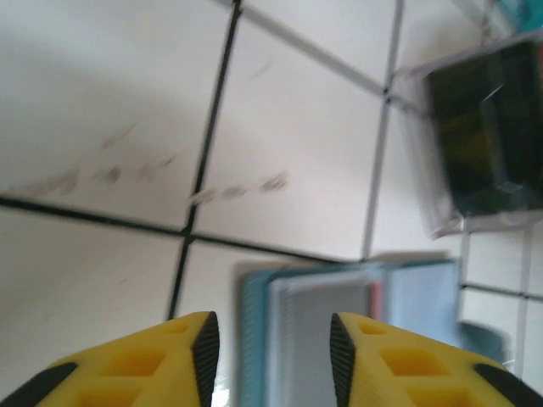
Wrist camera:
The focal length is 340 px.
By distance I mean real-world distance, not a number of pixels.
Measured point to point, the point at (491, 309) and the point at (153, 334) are 26.9 centimeters apart.
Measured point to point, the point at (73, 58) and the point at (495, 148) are 21.5 centimeters apart.
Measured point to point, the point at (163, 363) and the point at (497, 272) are 27.9 centimeters apart.
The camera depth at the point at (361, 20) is 18.5 centimeters.
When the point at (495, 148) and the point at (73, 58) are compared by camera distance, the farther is the point at (495, 148).
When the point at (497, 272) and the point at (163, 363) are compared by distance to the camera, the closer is the point at (163, 363).
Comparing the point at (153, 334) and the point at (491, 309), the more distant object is the point at (491, 309).
